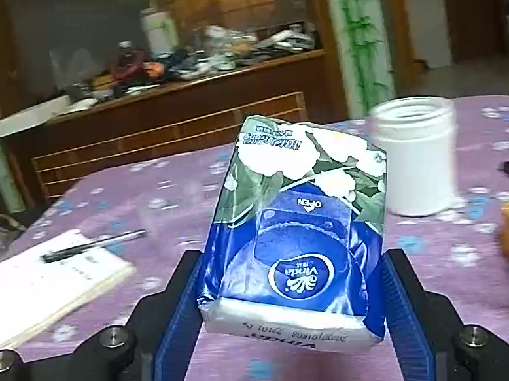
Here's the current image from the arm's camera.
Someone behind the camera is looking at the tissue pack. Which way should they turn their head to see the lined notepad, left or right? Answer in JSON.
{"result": "left"}
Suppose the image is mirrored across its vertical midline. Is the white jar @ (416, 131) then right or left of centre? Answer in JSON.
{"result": "left"}
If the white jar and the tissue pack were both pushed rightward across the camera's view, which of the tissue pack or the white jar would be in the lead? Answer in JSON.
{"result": "the white jar"}
